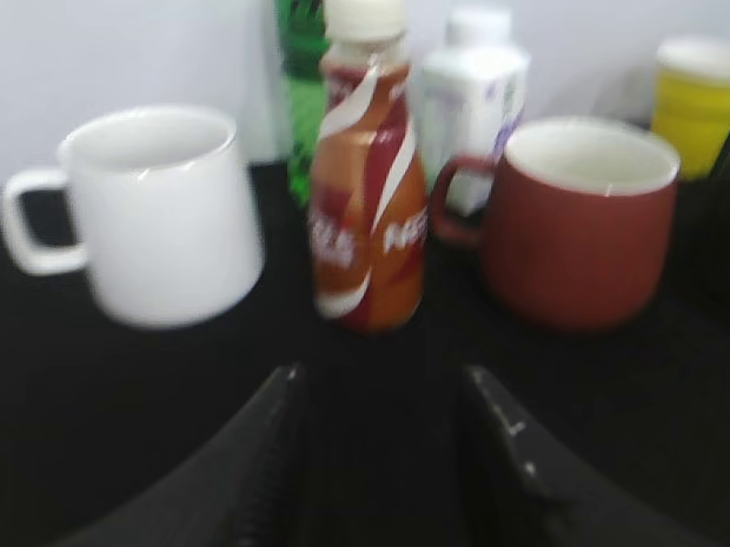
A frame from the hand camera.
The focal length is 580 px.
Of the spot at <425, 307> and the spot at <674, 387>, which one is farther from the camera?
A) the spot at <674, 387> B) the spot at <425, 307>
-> B) the spot at <425, 307>
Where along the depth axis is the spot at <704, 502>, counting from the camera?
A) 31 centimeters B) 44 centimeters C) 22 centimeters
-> C) 22 centimeters
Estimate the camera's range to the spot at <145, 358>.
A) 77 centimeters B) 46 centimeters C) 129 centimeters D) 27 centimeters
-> D) 27 centimeters
